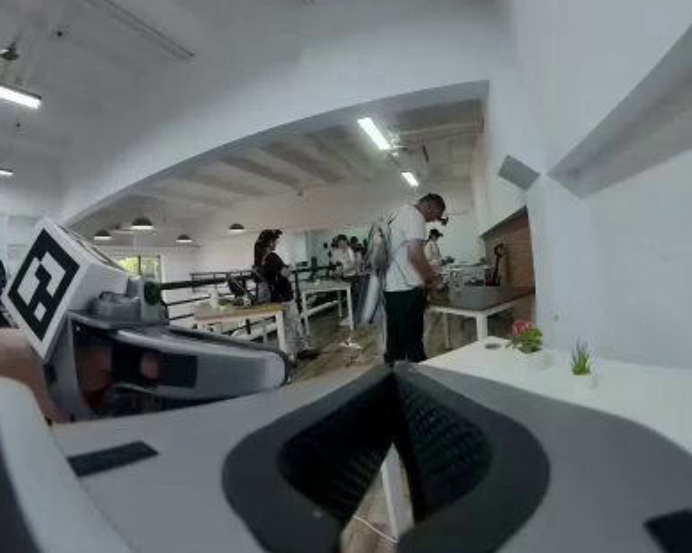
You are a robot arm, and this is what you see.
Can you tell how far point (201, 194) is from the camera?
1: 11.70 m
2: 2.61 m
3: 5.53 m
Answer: 3
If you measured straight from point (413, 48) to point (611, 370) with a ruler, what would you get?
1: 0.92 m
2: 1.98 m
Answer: 2
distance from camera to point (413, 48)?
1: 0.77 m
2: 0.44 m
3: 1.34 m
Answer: 3
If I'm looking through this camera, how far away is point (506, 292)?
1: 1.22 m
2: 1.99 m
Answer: 2
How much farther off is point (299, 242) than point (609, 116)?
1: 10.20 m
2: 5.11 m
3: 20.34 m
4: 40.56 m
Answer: 2
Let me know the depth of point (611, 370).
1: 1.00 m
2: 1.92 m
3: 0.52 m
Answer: 3
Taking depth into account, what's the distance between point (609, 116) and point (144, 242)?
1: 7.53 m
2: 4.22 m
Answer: 1
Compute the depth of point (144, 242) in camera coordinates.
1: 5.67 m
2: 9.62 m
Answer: 1
